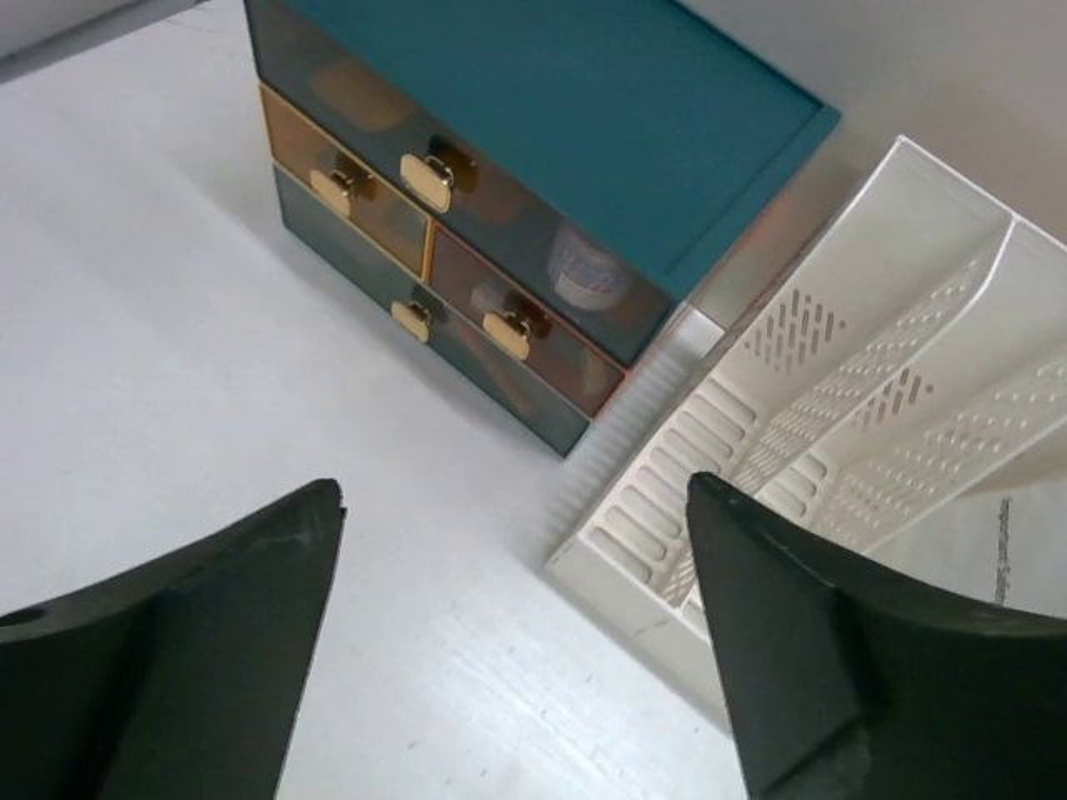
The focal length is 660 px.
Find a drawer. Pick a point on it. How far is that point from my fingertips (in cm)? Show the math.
Where the fingertips would meet: pixel (513, 489), depth ≈ 14.9 cm
Drawer: pixel (536, 404), depth ≈ 51.0 cm
Forward = object depth - fingertip depth = 51.0 - 14.9 = 36.1 cm
Right of the fingertips ≈ 0.5 cm
Down from the fingertips ≈ -2.0 cm
Distance = √(forward² + right² + down²) = √(36.1² + 0.5² + (-2.0)²) = 36.2 cm
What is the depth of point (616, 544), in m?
0.524
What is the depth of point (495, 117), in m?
0.377
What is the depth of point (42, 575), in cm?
42.8
